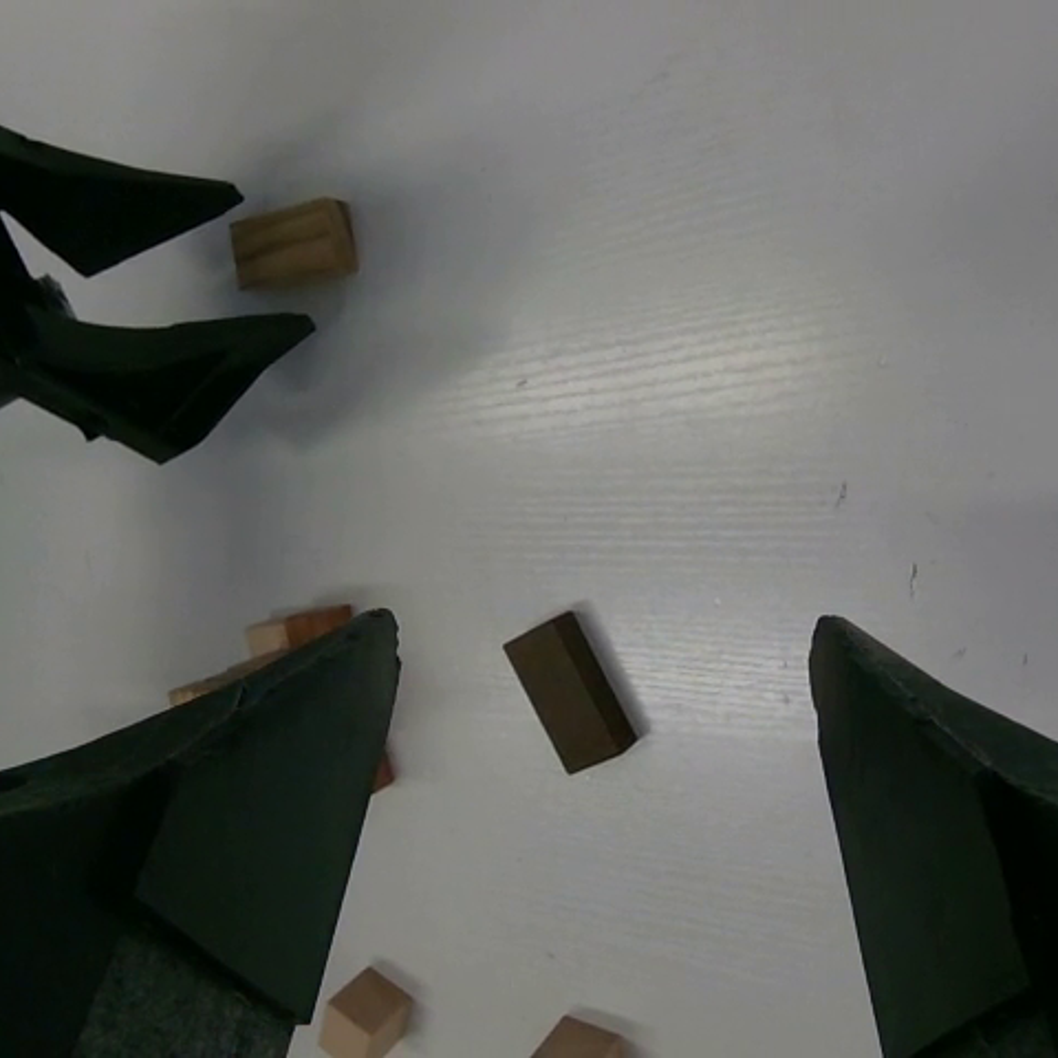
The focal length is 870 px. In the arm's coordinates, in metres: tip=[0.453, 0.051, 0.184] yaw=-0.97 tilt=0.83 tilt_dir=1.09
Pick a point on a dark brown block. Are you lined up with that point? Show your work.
Dark brown block: at (567, 688)
Going straight down, the gripper lands at: (847, 508)
Offset right in the picture: about -0.104 m
Offset up in the picture: about -0.078 m
Picture right, in the arm's axes = (cos(yaw), sin(yaw)) = (cos(-0.97), sin(-0.97)) = (0.565, -0.825)
Picture up, in the arm's axes = (-sin(yaw), cos(yaw)) = (0.825, 0.565)
Move = offset right * picture right + offset up * picture up = -0.104 * (0.565, -0.825) + (-0.078) * (0.825, 0.565) = (-0.123, 0.042) m
New position = tip + move = (0.453, 0.051) + (-0.123, 0.042) = (0.330, 0.093) m
Length of the move = sqrt((-0.123)^2 + 0.042^2) = 0.130 m
Lined up (within 0.02 m)? 0.130 >= 0.02, so no
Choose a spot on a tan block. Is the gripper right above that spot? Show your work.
Tan block: at (366, 1015)
Going straight down, the gripper lands at: (847, 508)
Offset right in the picture: about -0.220 m
Offset up in the picture: about -0.264 m
Picture right, in the arm's axes = (cos(yaw), sin(yaw)) = (cos(-0.97), sin(-0.97)) = (0.565, -0.825)
Picture up, in the arm's axes = (-sin(yaw), cos(yaw)) = (0.825, 0.565)
Move = offset right * picture right + offset up * picture up = -0.220 * (0.565, -0.825) + (-0.264) * (0.825, 0.565) = (-0.342, 0.032) m
New position = tip + move = (0.453, 0.051) + (-0.342, 0.032) = (0.111, 0.083) m
Length of the move = sqrt((-0.342)^2 + 0.032^2) = 0.343 m
Lined up (within 0.02 m)? 0.343 >= 0.02, so no
